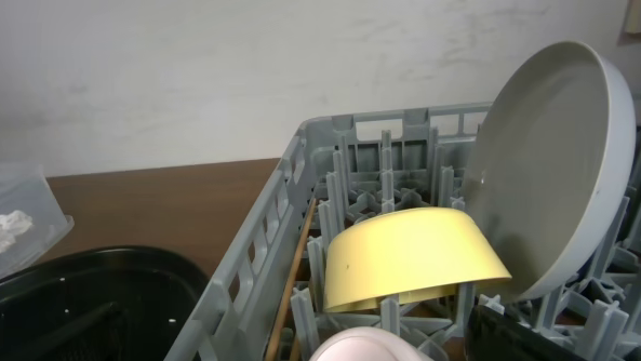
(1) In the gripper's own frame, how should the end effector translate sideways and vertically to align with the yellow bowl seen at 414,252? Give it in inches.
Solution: 2.6 inches right, 1.7 inches down
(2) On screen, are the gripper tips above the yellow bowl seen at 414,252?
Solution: No
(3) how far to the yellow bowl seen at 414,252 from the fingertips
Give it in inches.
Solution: Around 4.9 inches
